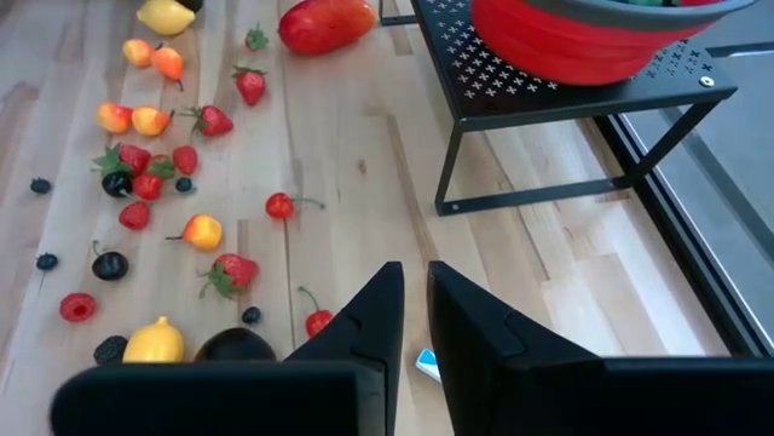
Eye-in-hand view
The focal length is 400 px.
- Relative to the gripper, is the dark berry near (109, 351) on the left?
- Yep
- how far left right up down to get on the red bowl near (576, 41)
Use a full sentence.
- Move the gripper 0.101 m to the right and 0.071 m up.
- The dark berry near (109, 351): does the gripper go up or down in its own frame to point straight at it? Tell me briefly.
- You'd move down.
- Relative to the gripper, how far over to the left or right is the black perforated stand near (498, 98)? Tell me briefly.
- About 0.070 m to the right.
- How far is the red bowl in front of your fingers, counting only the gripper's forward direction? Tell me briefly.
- Estimated 0.152 m.
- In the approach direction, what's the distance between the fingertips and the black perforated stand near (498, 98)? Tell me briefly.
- 0.191 m along the approach axis.
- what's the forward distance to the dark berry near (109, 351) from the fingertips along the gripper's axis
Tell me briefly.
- Around 0.144 m to go.
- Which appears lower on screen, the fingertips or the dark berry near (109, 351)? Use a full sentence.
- The dark berry near (109, 351) is lower in the frame.
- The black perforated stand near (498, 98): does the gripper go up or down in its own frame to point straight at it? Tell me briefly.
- Go up.
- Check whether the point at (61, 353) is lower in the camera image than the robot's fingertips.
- Yep.
